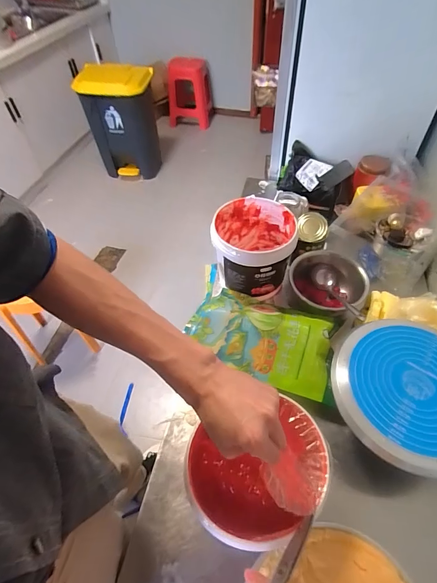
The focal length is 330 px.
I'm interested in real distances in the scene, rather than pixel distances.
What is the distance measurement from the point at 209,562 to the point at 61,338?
1592 mm

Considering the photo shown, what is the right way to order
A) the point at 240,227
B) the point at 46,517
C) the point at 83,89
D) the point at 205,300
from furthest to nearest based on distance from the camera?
the point at 83,89 > the point at 240,227 > the point at 205,300 > the point at 46,517

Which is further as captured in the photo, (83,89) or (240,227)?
(83,89)

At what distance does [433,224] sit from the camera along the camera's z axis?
0.901m

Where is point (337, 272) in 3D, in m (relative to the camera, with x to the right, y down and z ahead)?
(0.328, -0.050, 0.844)

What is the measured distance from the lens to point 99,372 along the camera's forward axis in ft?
5.334

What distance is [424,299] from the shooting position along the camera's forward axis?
68.2 cm

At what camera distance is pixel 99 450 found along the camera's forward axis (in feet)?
1.717

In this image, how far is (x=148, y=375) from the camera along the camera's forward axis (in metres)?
1.643

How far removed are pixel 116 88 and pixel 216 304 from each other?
1.965 metres

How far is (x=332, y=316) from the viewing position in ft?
2.619

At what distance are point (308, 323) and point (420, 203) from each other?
1.912ft

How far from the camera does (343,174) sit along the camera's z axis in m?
0.916

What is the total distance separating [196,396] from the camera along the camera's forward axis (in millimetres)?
344

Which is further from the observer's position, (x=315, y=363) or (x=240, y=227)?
(x=240, y=227)

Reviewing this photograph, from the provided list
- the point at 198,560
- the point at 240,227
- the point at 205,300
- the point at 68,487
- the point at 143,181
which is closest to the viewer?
the point at 68,487

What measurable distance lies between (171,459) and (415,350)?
1.715 feet

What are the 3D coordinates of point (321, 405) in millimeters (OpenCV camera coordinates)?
(215, 231, 629)

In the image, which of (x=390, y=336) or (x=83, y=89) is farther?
(x=83, y=89)

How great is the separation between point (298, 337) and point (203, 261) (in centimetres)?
188.8

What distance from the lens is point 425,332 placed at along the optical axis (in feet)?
2.025

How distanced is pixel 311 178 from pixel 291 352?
658mm

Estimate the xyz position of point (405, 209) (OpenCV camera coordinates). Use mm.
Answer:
(590, -252, 960)
